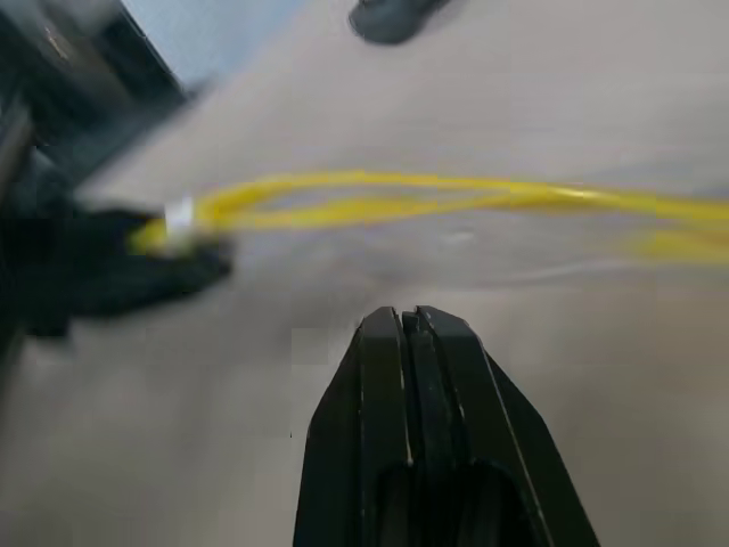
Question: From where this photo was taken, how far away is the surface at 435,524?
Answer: 6.1cm

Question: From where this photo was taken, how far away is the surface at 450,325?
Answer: 8.0cm

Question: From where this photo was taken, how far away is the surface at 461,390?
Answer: 6.5cm

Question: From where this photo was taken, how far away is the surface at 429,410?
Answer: 6.4cm

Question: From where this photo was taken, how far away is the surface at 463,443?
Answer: 5.9cm

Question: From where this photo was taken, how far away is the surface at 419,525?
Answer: 6.1cm

